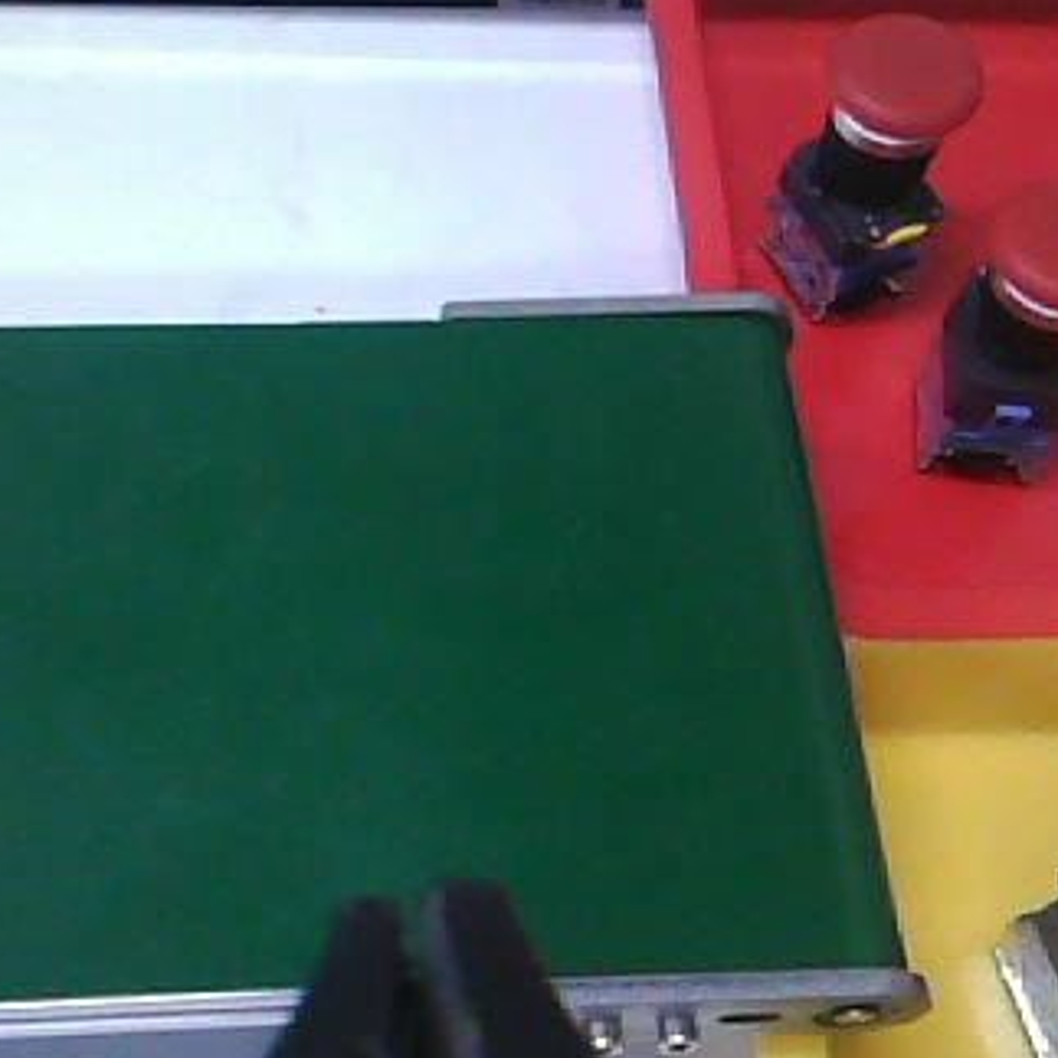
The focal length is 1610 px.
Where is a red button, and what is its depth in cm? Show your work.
Pixel: (902, 73)
Edges: (830, 76), (981, 76)
Size in pixels = 981 - 830 = 151 px
Real size ~ 3.5 cm
Depth = focal length * real size / size in pixels = 1610 * 3.5 / 151 = 37.3 cm
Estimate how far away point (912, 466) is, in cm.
42.4
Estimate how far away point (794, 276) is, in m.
0.447
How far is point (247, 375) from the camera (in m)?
0.352
